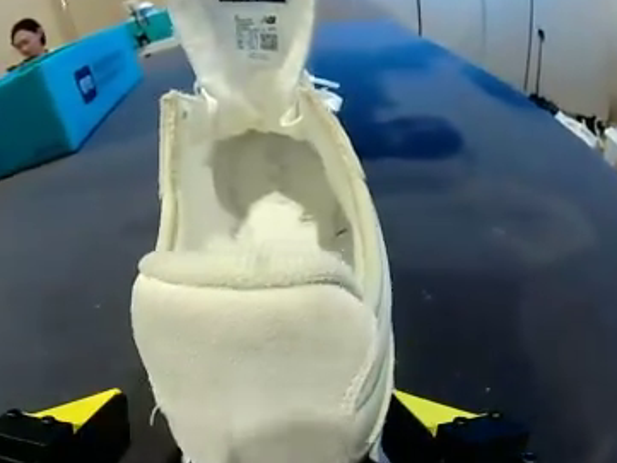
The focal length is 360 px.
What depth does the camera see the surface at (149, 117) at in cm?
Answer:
46.6 cm
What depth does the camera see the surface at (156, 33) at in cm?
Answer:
156.6 cm
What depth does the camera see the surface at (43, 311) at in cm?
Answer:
20.2 cm
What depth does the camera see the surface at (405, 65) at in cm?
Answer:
54.1 cm
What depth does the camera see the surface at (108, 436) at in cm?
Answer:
7.5 cm
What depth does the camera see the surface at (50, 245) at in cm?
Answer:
26.0 cm
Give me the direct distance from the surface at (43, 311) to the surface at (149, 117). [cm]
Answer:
34.8 cm
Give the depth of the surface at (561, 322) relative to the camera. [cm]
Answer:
17.0 cm
